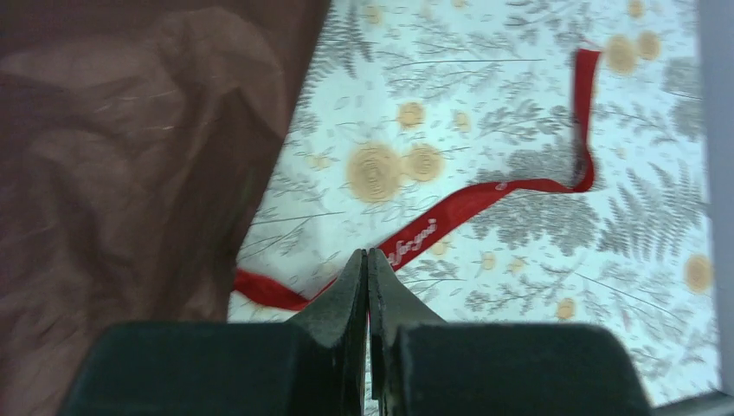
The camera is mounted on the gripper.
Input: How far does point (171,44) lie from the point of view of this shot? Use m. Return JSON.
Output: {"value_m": 0.201}
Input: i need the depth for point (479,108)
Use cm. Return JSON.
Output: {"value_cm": 31.1}
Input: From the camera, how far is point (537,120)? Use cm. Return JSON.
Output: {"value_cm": 32.8}
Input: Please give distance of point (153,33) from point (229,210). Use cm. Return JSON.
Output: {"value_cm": 10.2}
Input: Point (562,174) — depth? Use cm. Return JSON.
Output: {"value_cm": 33.5}
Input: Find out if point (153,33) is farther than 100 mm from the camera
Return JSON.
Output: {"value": true}
